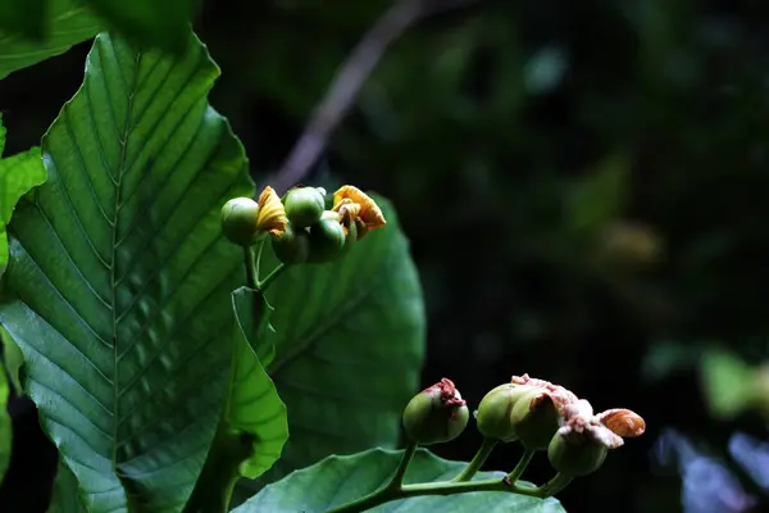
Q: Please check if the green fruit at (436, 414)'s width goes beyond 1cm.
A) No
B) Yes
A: B)
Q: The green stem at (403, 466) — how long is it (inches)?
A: 0.7in
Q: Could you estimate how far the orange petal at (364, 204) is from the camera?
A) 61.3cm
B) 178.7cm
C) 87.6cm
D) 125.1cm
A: A)
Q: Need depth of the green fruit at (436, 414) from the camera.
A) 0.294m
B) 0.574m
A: B)
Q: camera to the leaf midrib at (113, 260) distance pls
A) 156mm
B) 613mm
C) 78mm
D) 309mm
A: B)
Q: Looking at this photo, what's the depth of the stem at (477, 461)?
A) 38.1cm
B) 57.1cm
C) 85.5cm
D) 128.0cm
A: B)
